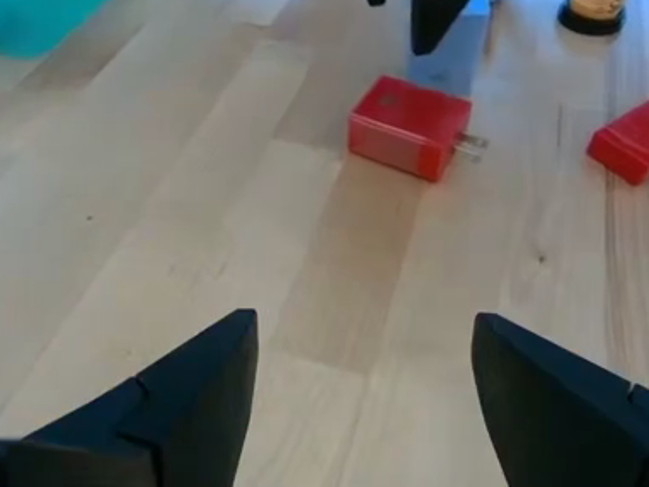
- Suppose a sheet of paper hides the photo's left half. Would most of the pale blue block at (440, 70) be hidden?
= no
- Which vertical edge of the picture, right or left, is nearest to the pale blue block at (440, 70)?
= right
